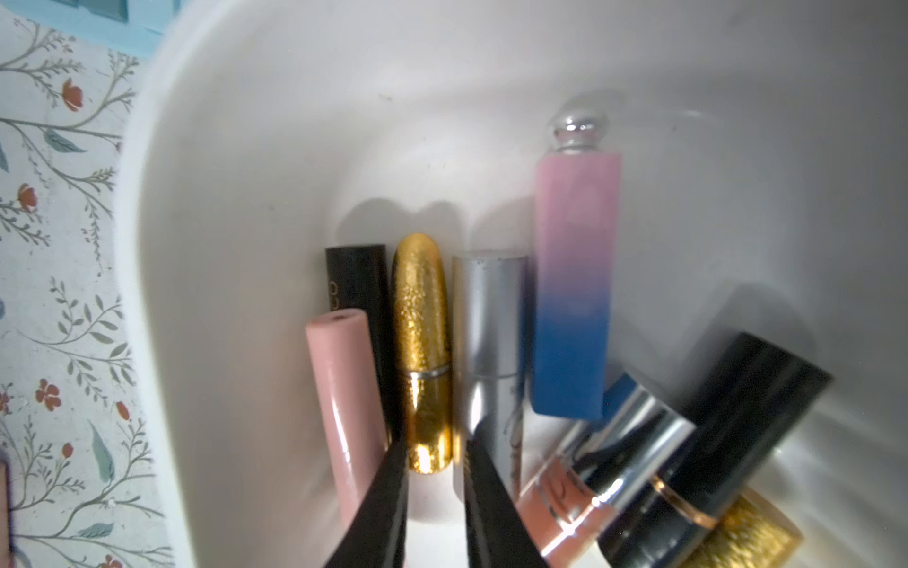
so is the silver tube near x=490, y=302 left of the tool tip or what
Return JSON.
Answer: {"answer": false}
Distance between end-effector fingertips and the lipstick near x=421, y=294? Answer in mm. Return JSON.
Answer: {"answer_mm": 46}
